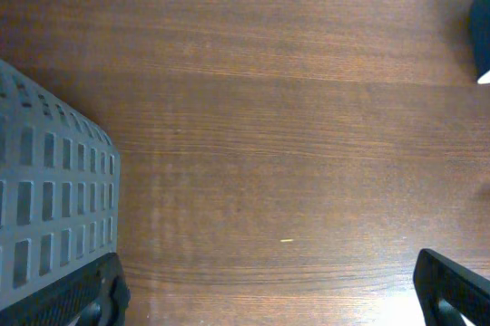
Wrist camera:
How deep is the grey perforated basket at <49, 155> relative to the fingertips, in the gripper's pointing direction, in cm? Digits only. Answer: 11.2
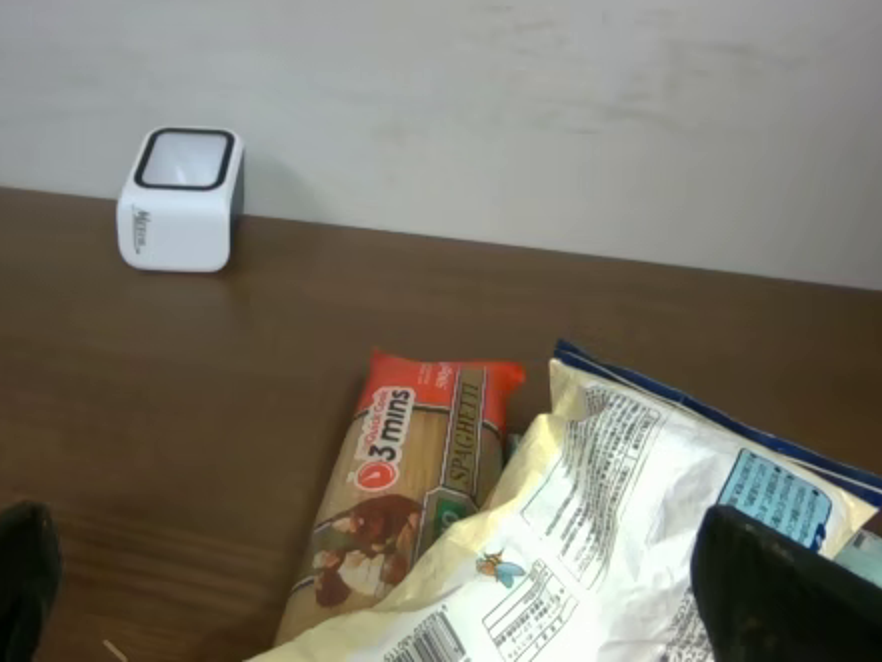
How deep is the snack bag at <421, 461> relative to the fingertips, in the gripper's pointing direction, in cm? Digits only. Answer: 17.2
